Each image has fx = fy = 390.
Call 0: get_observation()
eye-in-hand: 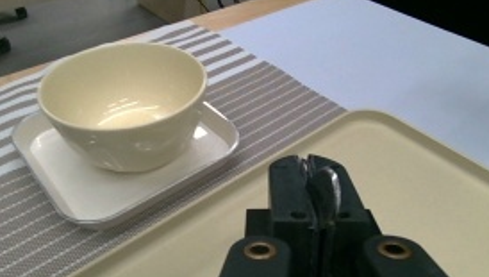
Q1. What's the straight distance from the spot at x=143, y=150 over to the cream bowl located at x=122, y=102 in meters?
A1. 0.088 metres

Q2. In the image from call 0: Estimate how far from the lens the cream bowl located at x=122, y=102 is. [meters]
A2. 0.343 metres

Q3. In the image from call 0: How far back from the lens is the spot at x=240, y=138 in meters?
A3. 0.351 metres

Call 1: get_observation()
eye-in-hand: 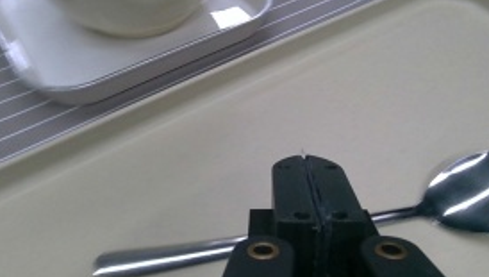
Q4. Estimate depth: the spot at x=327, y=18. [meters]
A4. 0.257 metres

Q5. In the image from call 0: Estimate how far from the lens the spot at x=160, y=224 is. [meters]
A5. 0.260 metres

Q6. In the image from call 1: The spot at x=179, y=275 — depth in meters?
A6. 0.148 metres

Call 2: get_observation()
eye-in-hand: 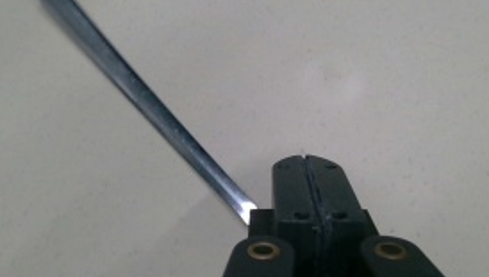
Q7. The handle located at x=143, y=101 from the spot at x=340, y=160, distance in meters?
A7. 0.068 metres

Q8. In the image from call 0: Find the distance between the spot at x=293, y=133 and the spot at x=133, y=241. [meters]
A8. 0.175 metres

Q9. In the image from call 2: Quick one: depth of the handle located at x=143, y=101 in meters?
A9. 0.134 metres

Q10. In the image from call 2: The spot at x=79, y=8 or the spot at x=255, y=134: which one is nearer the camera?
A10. the spot at x=255, y=134

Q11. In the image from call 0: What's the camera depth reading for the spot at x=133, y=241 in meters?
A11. 0.250 metres

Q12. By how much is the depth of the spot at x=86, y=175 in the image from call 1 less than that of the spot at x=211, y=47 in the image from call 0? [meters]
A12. 0.303 metres

